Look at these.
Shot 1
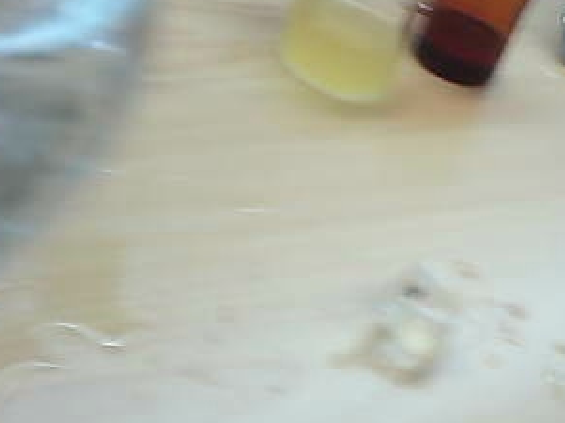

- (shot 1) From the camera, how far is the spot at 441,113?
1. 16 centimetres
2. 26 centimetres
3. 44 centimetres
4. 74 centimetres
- 3
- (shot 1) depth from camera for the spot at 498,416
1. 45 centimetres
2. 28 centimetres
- 2
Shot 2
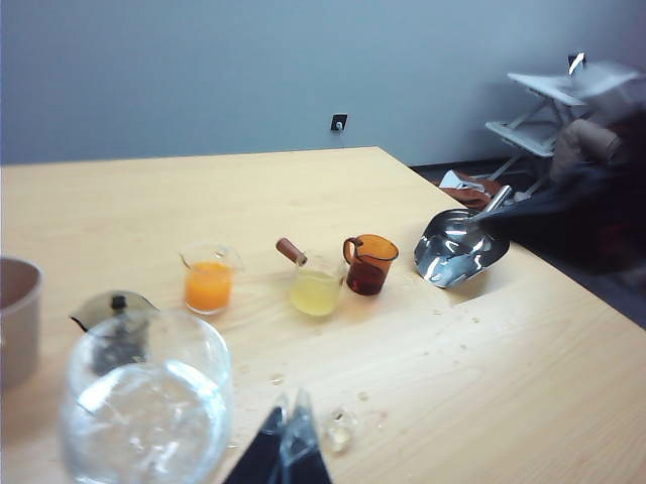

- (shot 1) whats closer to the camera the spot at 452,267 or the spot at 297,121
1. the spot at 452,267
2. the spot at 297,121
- 1
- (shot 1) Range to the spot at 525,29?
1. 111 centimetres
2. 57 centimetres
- 2
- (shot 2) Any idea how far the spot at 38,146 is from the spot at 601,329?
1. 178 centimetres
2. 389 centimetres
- 1
